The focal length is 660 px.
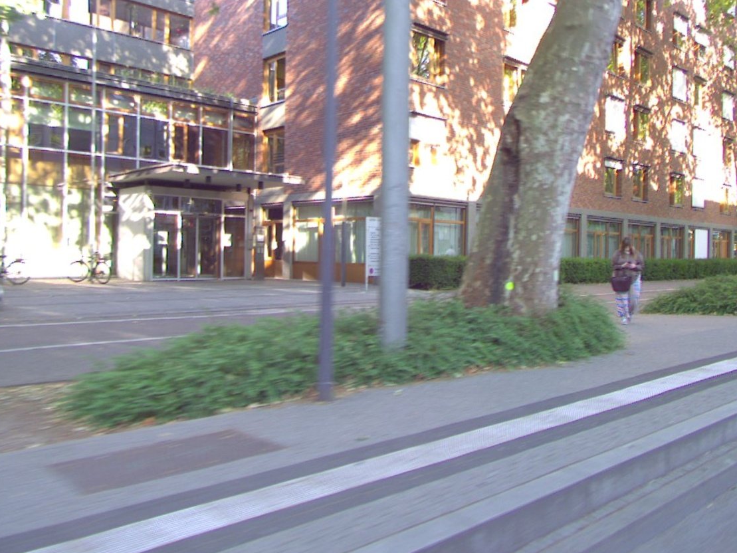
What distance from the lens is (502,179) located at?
27.6 feet

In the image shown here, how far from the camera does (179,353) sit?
20.1 ft

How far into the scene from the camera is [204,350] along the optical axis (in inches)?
250

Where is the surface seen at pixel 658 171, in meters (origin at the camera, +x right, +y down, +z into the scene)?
(15.96, -5.62, 37.90)

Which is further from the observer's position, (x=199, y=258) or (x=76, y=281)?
(x=199, y=258)

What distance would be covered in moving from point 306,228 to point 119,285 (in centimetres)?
1124

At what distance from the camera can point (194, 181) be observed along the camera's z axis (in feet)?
78.7

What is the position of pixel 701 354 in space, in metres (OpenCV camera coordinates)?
(3.77, 0.85, 7.90)

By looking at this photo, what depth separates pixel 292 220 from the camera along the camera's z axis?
2660 cm

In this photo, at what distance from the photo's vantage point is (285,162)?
2673 centimetres

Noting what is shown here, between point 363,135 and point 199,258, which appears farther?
point 199,258

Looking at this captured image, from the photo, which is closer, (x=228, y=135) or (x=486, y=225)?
(x=486, y=225)

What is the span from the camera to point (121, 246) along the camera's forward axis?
2340 centimetres

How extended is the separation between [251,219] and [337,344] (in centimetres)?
2283

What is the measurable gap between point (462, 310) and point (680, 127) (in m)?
37.4

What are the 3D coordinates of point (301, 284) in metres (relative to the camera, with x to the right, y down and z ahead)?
(-2.26, 0.25, 21.79)

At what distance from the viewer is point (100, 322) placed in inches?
441

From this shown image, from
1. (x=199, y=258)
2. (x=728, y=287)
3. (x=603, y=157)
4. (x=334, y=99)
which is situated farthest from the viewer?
(x=603, y=157)

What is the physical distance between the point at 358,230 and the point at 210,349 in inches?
727

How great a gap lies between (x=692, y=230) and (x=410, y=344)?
39.9 metres

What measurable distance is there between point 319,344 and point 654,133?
3621 centimetres

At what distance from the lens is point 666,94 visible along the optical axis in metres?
38.4

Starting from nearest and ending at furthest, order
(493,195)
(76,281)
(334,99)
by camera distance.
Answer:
(334,99) → (493,195) → (76,281)
